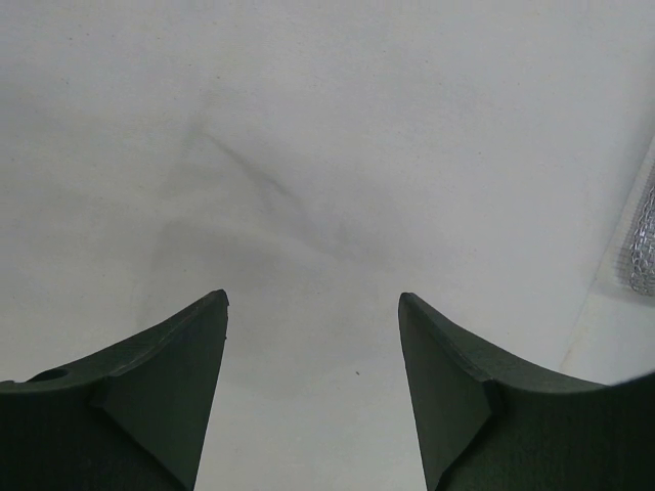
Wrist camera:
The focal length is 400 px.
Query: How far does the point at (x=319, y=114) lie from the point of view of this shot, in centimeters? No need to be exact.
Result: 21 centimeters.
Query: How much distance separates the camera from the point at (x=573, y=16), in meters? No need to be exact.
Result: 0.24 meters.
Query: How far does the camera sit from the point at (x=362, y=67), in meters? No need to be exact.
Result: 0.21 meters.
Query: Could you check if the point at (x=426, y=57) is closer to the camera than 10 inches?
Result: Yep.
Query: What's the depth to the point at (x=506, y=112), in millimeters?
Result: 238 millimeters.
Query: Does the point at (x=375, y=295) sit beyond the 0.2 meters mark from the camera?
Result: Yep.
